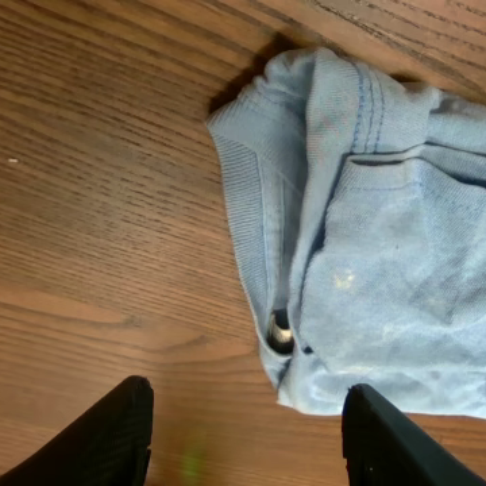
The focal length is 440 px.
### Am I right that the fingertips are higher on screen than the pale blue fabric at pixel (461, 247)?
no

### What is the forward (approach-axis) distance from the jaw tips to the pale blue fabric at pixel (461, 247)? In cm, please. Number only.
9

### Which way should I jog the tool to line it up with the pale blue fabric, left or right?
right

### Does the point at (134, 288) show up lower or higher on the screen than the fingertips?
higher

